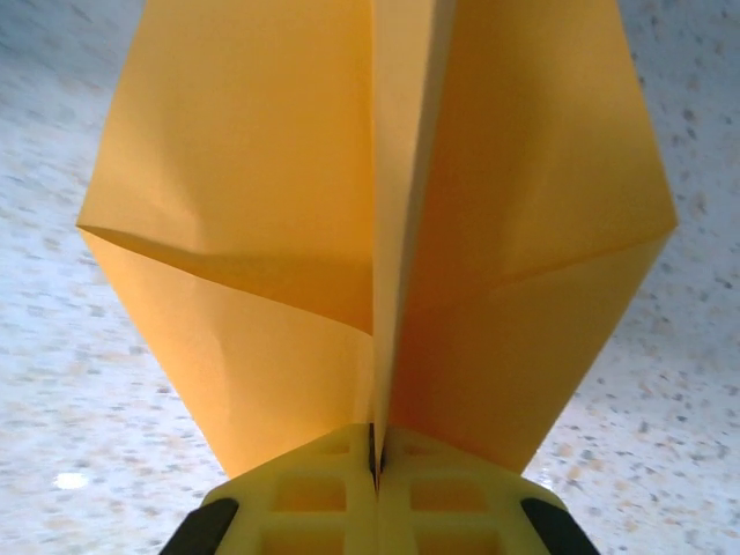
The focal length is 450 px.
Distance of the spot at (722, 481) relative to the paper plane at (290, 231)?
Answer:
Around 12.5 centimetres.
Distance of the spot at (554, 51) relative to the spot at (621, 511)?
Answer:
Around 11.7 centimetres.
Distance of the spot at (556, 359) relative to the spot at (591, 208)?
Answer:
Around 2.8 centimetres.
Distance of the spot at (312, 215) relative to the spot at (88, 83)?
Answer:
Around 9.0 centimetres.
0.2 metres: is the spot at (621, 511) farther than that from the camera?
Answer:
No.
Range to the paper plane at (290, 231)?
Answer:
About 8.6 centimetres from the camera.
